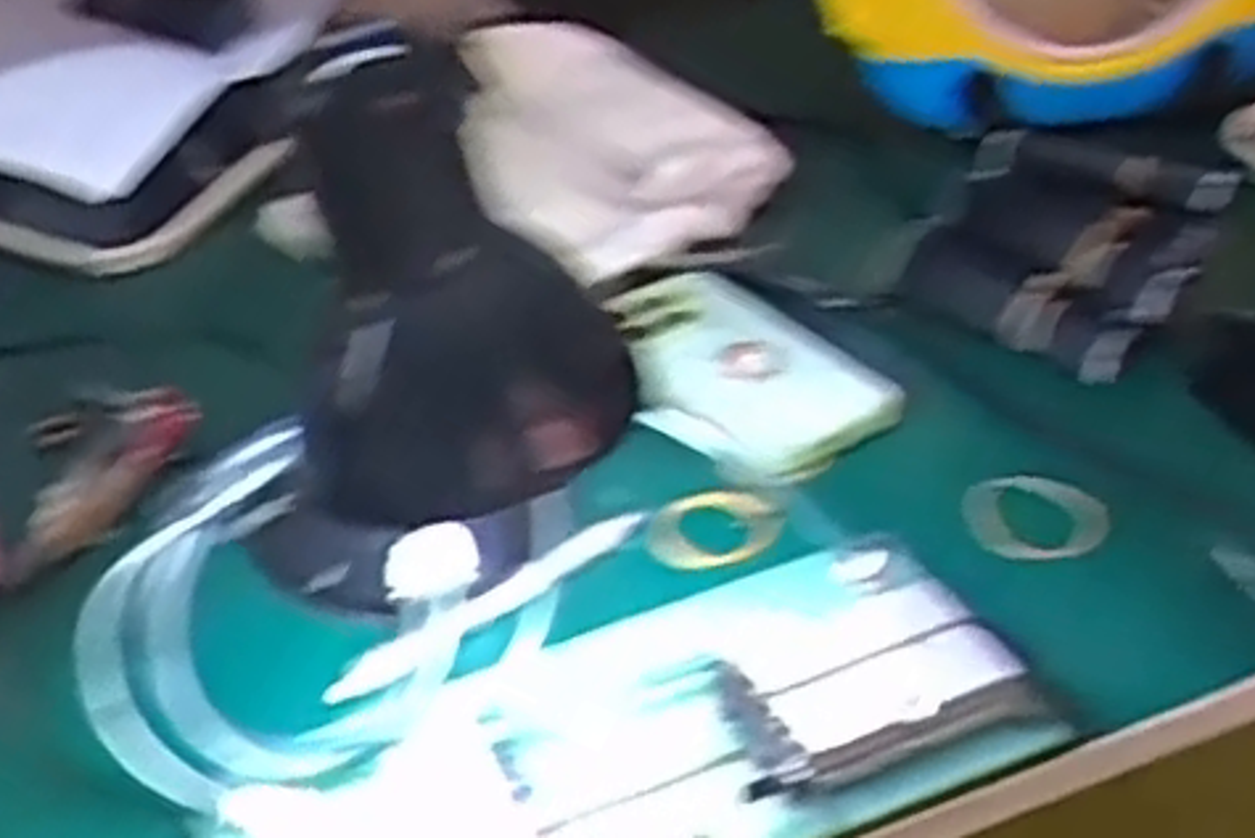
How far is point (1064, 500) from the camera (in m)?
0.616
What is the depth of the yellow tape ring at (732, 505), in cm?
63.5
